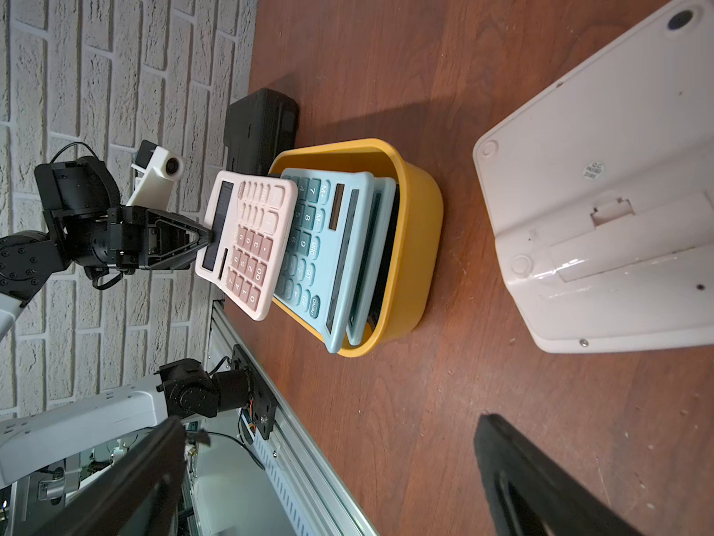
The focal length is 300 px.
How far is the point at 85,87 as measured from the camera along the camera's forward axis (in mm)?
524

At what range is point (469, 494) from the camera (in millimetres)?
234

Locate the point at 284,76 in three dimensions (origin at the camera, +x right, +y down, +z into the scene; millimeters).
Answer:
(-126, -303, 497)

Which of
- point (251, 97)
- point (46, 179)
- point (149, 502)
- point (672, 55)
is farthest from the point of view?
point (251, 97)

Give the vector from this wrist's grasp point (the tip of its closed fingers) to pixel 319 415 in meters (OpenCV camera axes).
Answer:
(-0.043, 0.128, 0.292)

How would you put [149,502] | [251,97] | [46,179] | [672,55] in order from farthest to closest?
[251,97]
[46,179]
[672,55]
[149,502]

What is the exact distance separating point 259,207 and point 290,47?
0.36 m

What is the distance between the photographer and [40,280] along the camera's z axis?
323 millimetres

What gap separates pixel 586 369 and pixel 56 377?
88.6 cm

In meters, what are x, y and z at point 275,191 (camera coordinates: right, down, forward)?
(-0.072, -0.062, 0.255)

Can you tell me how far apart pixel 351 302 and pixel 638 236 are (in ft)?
0.49

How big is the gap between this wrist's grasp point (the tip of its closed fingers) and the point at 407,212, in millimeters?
144

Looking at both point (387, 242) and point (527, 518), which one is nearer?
point (527, 518)

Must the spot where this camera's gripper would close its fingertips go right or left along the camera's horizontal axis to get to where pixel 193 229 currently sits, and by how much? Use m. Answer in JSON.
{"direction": "left", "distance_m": 0.184}

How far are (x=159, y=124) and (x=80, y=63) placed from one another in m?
0.15

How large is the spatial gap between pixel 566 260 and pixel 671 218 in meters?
0.04

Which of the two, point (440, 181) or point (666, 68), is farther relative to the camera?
point (440, 181)

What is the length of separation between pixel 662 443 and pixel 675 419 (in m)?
0.01

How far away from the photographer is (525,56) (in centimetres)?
21.4

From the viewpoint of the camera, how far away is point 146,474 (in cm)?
6.9

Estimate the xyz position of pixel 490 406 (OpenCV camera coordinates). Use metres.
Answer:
(0.094, 0.091, 0.224)

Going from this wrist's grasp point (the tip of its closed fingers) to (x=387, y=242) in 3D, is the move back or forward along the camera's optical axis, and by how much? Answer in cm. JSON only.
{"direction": "forward", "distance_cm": 12.6}

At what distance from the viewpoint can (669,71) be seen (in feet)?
0.51

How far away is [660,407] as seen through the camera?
0.16 metres

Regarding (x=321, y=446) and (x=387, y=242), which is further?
(x=321, y=446)

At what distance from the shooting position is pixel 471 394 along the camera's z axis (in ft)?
0.77

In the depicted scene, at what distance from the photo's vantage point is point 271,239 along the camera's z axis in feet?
0.84
